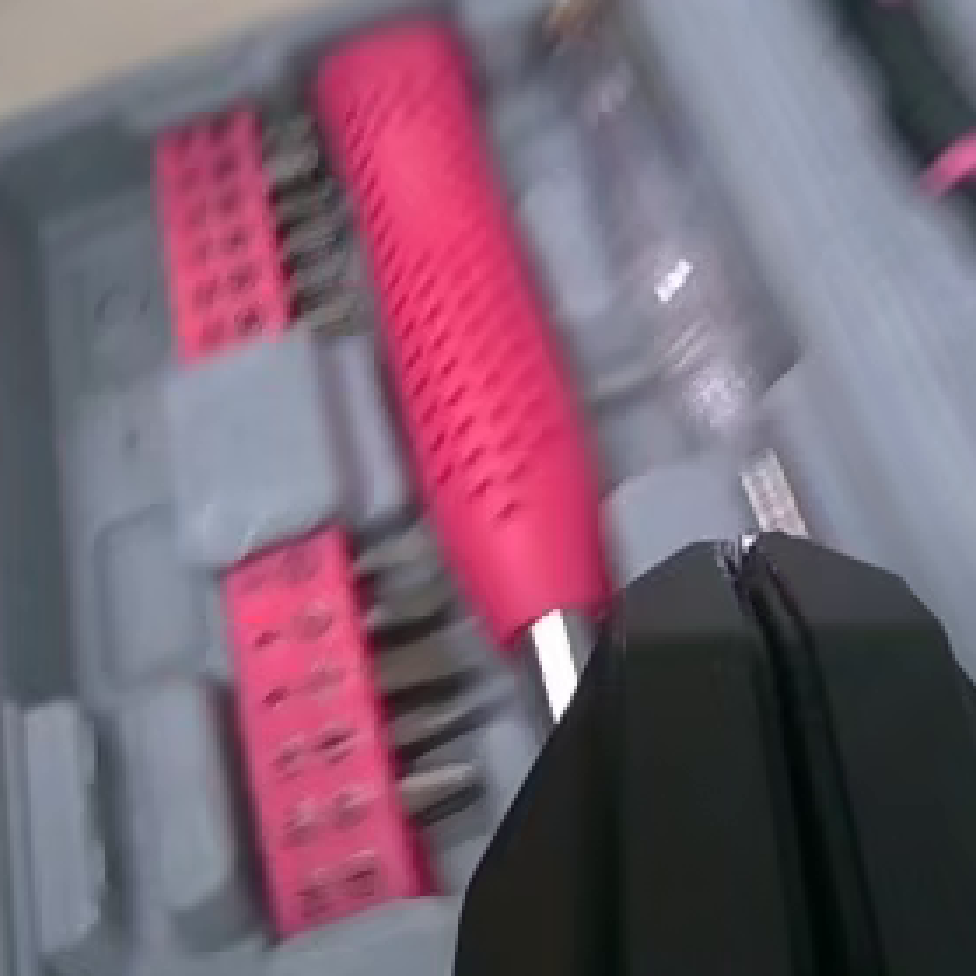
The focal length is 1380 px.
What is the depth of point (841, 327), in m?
0.169
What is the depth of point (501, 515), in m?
0.163
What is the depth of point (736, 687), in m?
0.073
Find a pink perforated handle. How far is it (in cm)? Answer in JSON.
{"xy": [477, 369], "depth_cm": 17.4}
